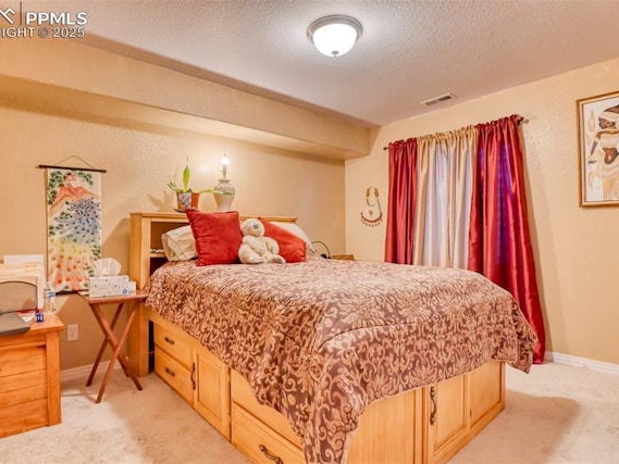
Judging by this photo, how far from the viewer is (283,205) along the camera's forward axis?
4.00m

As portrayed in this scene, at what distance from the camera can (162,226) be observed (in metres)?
3.02

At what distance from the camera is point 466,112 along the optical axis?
349 cm

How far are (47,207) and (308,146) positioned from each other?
244 centimetres

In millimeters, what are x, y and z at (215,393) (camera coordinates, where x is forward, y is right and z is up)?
(1834, -490, -845)

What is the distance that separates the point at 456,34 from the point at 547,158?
56.3 inches

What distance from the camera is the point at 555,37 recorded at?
2346 mm

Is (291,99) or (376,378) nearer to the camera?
(376,378)

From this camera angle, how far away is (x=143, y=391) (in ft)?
7.60

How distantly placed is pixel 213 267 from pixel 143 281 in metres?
0.73

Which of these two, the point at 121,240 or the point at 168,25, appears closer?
the point at 168,25

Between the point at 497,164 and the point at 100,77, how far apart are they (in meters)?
3.21

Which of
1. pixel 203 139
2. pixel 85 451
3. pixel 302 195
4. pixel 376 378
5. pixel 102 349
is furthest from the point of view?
pixel 302 195

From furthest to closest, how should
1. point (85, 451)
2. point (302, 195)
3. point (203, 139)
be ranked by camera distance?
point (302, 195) > point (203, 139) > point (85, 451)

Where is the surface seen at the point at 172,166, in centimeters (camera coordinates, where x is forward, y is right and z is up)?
(313, -123, 58)

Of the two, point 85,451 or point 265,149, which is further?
point 265,149

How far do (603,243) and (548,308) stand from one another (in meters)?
0.65

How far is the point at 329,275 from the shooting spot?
77.1 inches

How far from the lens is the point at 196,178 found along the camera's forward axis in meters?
3.28

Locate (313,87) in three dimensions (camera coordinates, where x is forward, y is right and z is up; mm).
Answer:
(3096, 34, 1264)

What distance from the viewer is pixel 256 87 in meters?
3.08

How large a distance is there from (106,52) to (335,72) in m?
1.66

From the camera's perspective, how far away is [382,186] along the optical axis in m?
4.23
